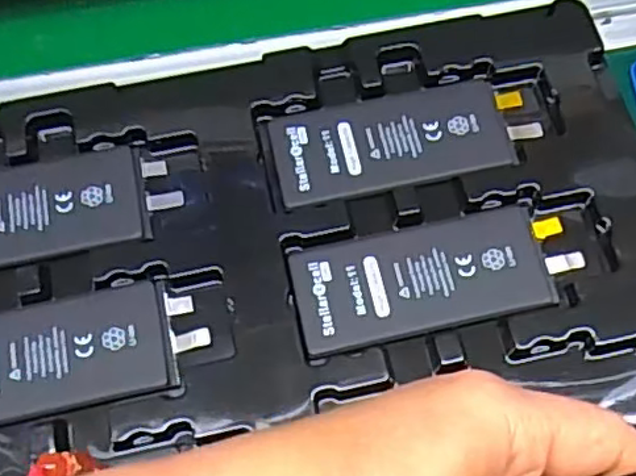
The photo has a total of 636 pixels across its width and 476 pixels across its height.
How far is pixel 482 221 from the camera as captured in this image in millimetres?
294

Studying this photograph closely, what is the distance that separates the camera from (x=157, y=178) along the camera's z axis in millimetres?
309

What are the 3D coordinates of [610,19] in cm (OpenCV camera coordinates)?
(15.9, -11.9, 40.5)

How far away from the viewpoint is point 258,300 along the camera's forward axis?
27.8 centimetres

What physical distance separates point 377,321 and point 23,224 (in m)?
0.146

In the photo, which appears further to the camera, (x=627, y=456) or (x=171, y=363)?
(x=171, y=363)

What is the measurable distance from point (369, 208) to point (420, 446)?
0.146 metres

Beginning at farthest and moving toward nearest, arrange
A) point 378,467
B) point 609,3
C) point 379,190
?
point 609,3 > point 379,190 > point 378,467

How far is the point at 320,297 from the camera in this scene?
0.917ft

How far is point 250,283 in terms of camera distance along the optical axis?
0.281m

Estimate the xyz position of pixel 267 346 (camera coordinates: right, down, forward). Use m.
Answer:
(-0.018, 0.040, 0.270)

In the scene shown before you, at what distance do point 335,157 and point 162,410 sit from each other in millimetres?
122

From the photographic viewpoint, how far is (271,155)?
0.306 m

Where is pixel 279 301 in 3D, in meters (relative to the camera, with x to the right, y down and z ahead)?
(-0.014, 0.024, 0.278)

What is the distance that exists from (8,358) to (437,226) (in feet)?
0.560

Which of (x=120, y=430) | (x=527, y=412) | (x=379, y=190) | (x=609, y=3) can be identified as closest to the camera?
(x=527, y=412)

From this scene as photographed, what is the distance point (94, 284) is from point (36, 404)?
49mm

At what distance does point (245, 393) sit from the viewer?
0.265 meters

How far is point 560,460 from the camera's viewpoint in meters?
0.182

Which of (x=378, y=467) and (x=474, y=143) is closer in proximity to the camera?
(x=378, y=467)

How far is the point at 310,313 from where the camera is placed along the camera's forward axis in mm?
277

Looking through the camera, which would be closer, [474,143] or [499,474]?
[499,474]

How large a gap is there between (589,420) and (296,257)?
0.133 metres
